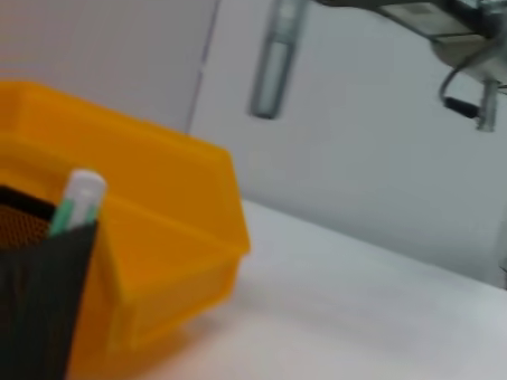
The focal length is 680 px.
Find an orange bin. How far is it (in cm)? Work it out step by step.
Location: (146, 215)
Endpoints: (90, 102), (178, 344)
Span in the image = sqrt((178 - 90)^2 + (344 - 102)^2) = 258 px
True span ≈ 18.9 cm
Depth = focal length * true span / span in the image = 680 * 18.9 / 258 = 49.8 cm
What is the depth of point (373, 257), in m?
0.74
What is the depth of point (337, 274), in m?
0.66
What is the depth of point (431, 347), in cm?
54.9
